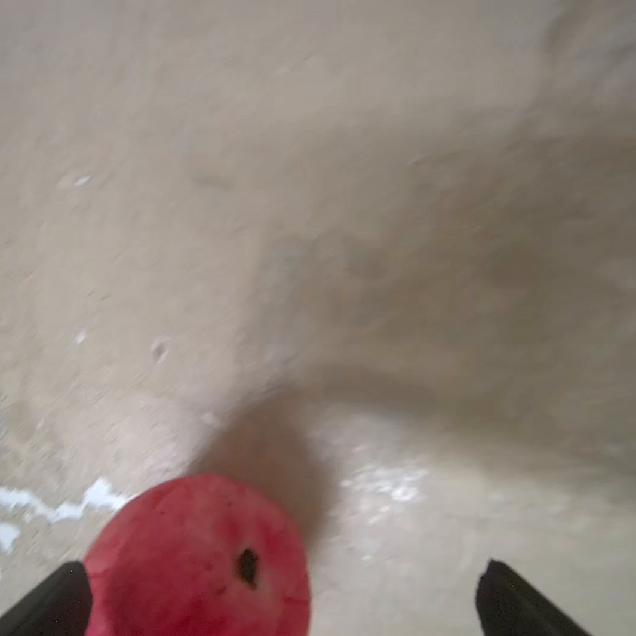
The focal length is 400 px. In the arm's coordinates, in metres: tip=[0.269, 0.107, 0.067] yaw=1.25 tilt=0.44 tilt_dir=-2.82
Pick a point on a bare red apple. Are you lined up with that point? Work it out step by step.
Bare red apple: at (194, 563)
Spot straight below the gripper: (326, 483)
Gap right in the image ≈ -0.027 m
Gap up in the image ≈ -0.003 m
Image right, in the arm's axes = (cos(yaw), sin(yaw)) = (cos(1.25), sin(1.25)) = (0.315, 0.949)
Image up, in the arm's axes = (-sin(yaw), cos(yaw)) = (-0.949, 0.315)
Move = gap right × image right + gap up × image up = -0.027 × (0.315, 0.949) + (-0.003) × (-0.949, 0.315) = (-0.006, -0.027) m
Target = tip + move = (0.269, 0.107) + (-0.006, -0.027) = (0.263, 0.080) m
Distance to move = √((-0.006)² + (-0.027)²) = 0.028 m
Lined up (within 0.02 m)? 0.028 ≥ 0.02, so no
